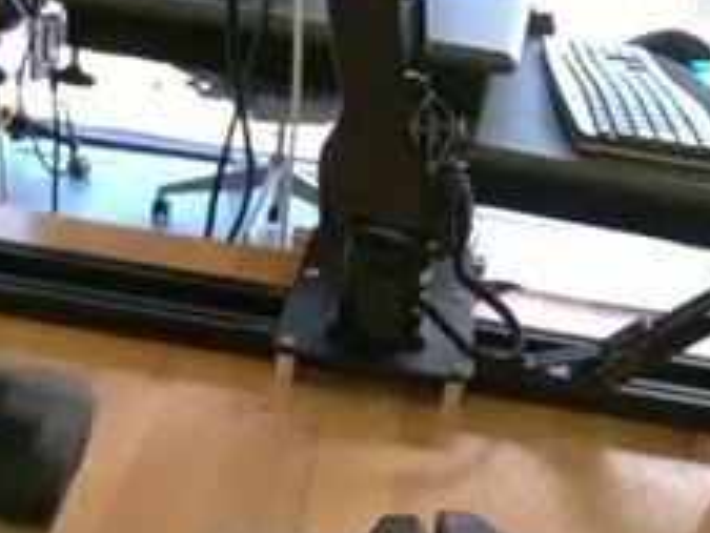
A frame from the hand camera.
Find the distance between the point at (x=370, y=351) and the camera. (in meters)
Roughly 0.628 m.
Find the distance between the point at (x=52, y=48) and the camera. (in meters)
Roughly 0.954 m.
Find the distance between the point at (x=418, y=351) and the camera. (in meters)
Roughly 0.634 m.
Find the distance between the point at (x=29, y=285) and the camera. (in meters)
Roughly 0.656 m.
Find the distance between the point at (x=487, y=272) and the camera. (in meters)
Roughly 0.826 m.
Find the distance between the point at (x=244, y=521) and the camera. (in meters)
Roughly 0.490 m.
